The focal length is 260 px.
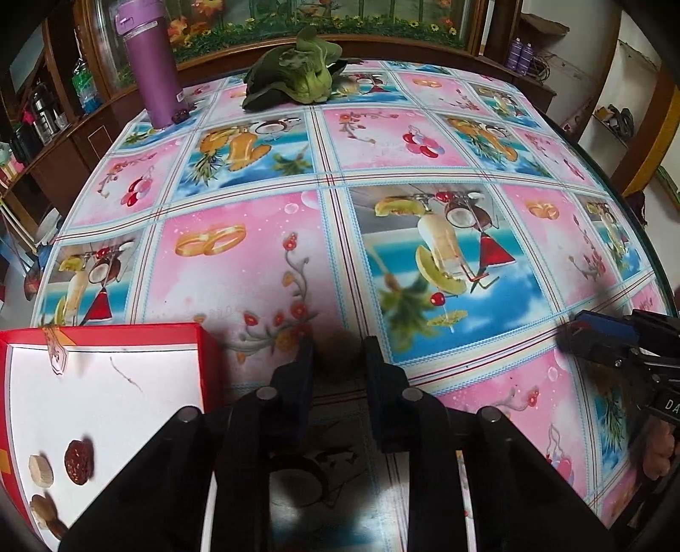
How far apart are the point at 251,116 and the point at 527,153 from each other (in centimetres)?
35.3

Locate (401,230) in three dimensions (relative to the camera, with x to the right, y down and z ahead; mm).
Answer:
(43, -33, 166)

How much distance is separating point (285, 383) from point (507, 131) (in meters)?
0.410

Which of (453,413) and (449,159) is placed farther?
(449,159)

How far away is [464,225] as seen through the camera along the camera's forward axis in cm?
17.1

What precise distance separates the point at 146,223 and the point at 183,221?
1.64 inches

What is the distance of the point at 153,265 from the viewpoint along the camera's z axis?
0.495 ft

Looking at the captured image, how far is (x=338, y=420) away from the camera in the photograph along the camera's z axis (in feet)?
0.362

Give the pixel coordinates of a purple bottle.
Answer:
(151, 64)

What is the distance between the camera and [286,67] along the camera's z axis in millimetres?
207

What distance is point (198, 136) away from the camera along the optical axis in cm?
23.8

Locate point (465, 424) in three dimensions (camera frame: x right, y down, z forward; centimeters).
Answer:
(4.1, 4.7, 6.7)

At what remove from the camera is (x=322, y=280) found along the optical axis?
0.483ft

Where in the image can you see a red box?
(106, 382)

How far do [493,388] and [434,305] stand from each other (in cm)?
6.0

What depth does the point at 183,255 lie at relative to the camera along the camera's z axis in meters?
0.155

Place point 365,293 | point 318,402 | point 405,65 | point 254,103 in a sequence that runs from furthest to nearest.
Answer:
point 405,65 → point 254,103 → point 365,293 → point 318,402

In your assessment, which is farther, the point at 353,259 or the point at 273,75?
the point at 273,75

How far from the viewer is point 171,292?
14.1cm
